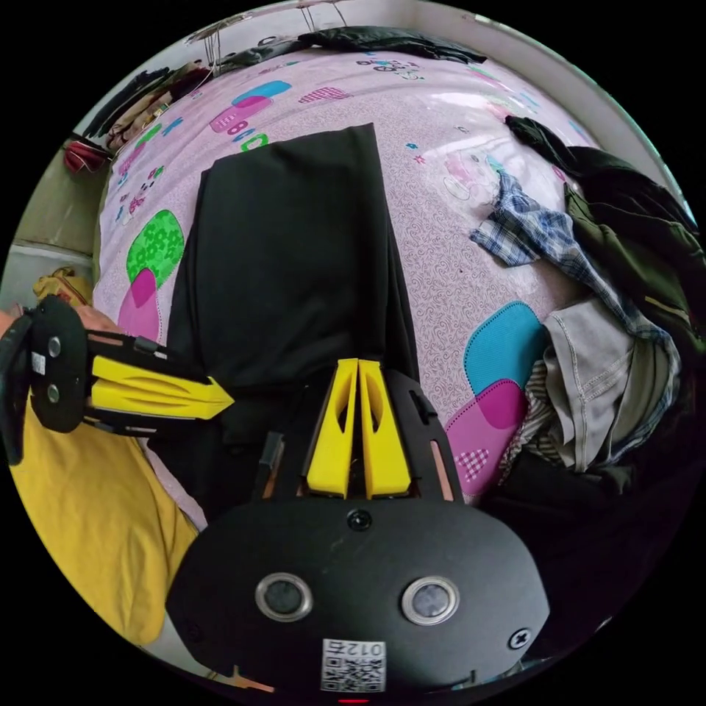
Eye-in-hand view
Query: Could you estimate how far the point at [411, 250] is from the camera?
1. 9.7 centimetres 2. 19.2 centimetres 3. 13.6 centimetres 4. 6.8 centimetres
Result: 2.
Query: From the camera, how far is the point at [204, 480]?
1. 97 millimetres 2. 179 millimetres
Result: 2.
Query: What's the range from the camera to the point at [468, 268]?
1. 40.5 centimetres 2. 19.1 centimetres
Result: 2.
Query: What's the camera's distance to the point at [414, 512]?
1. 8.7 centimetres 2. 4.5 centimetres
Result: 2.
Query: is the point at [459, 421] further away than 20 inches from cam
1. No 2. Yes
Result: 1.
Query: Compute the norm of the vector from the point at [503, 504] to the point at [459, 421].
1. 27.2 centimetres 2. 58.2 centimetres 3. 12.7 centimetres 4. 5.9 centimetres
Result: 3.
